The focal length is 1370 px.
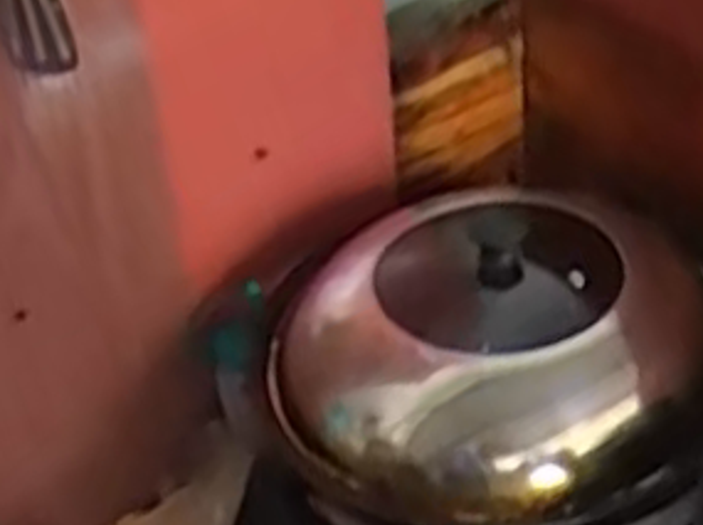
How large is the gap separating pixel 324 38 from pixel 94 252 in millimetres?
202

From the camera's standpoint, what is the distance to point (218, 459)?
3.374 ft

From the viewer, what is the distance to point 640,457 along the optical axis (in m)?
0.800

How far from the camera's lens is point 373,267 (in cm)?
89.2

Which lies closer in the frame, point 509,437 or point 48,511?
point 509,437

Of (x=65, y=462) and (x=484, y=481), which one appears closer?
(x=484, y=481)

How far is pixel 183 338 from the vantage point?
966 mm

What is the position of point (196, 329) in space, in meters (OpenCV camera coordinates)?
(-0.106, 0.046, 0.964)

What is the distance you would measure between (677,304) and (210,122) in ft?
1.066

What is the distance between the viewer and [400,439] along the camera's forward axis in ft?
2.800

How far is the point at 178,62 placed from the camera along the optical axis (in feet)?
2.845

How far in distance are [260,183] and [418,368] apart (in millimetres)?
176

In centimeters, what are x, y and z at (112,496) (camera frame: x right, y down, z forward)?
(-17.3, 17.1, 101.7)

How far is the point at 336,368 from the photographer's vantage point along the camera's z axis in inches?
34.81

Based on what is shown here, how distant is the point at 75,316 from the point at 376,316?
200 millimetres

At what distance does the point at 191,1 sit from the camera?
32.65 inches

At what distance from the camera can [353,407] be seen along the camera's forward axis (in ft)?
2.890

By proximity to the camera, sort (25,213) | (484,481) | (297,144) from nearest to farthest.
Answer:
(484,481)
(25,213)
(297,144)

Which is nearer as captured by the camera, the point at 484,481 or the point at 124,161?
the point at 484,481

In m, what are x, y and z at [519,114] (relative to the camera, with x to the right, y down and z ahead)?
(0.133, -0.117, 1.093)

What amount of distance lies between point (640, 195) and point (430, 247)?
0.239m

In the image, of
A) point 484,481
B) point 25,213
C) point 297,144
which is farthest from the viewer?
point 297,144

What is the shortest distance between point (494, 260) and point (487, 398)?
0.278ft
